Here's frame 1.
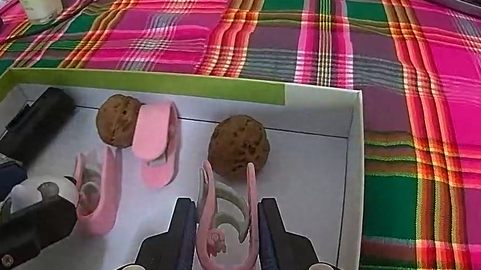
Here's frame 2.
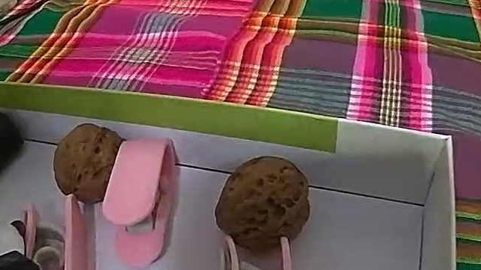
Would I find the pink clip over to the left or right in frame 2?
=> Left.
